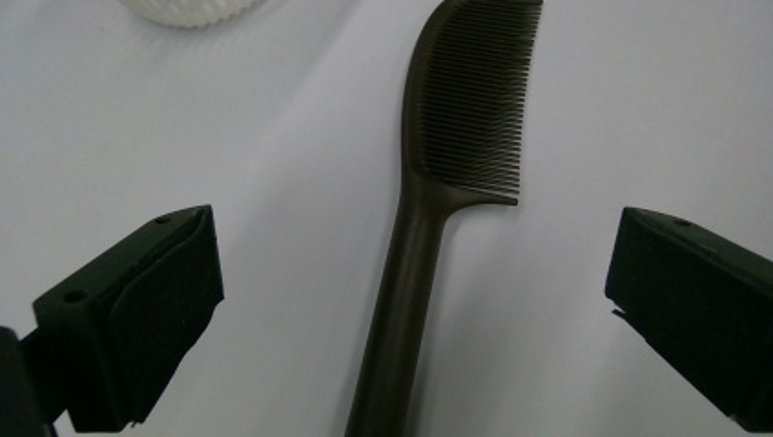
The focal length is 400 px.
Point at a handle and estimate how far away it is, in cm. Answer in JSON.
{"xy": [381, 396], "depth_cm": 13.0}
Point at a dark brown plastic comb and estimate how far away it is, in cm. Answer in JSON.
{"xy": [465, 86], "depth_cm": 16.6}
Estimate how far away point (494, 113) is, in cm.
16.3
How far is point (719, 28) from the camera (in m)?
0.166
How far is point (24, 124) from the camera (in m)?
0.200
